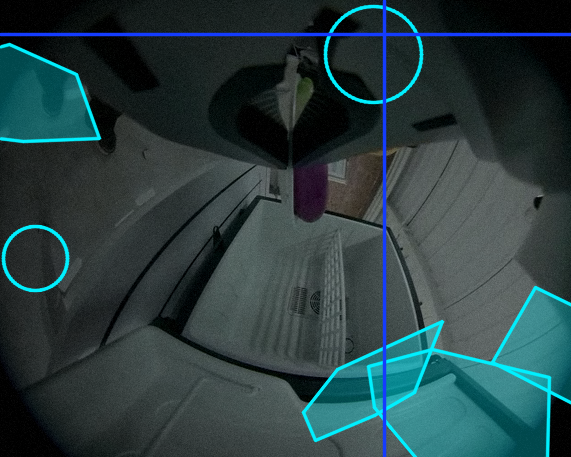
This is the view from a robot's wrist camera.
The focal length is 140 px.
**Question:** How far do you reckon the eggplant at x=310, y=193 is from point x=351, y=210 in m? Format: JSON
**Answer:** {"answer_m": 3.50}

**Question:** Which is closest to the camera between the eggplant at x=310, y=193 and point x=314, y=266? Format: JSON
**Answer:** {"answer": "eggplant at x=310, y=193"}

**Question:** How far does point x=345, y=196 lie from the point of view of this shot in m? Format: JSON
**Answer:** {"answer_m": 3.04}

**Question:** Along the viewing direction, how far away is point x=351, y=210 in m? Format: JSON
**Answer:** {"answer_m": 3.22}

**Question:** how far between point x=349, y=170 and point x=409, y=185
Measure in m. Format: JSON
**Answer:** {"answer_m": 1.29}

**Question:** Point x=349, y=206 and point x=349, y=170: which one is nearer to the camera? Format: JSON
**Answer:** {"answer": "point x=349, y=170"}

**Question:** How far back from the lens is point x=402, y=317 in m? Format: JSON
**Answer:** {"answer_m": 0.22}

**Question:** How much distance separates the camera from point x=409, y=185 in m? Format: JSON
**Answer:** {"answer_m": 2.11}

